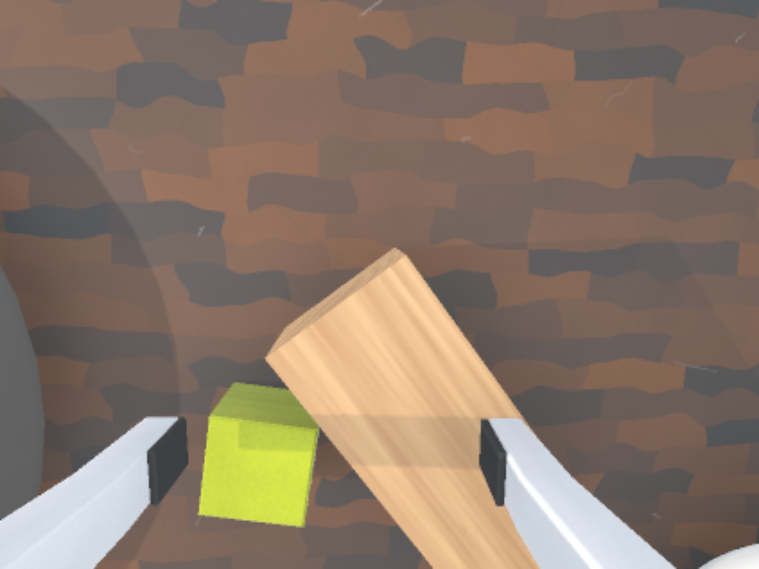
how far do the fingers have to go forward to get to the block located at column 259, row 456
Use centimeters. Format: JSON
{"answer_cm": 1.1}
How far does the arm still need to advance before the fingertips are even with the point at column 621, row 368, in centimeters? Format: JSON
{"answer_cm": 4.6}
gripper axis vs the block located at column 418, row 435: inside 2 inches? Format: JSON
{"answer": true}
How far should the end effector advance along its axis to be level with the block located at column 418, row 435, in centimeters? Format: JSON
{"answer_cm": 0.5}
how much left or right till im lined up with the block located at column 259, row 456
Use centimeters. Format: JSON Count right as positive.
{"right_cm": -2.3}
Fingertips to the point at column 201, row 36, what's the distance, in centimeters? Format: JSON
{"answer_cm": 12.8}
